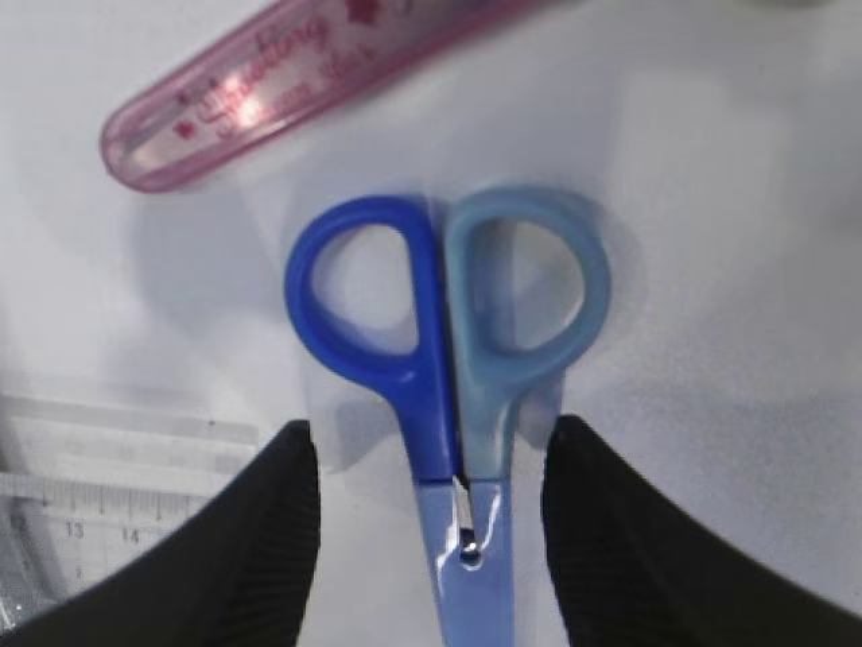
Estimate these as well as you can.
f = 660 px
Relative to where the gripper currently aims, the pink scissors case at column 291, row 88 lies 2 cm to the left and 6 cm up.
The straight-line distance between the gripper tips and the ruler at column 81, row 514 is 6 cm.
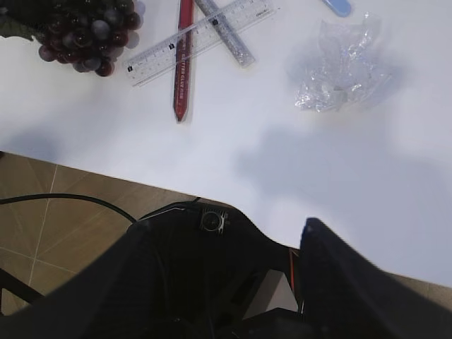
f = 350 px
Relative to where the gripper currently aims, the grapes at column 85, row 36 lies 13 cm to the left and 4 cm up.
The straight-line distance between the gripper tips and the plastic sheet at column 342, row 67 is 22 cm.
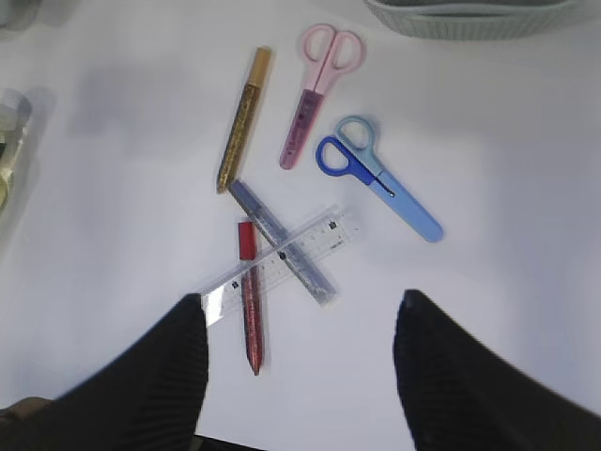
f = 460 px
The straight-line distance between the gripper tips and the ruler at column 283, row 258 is 26 cm.
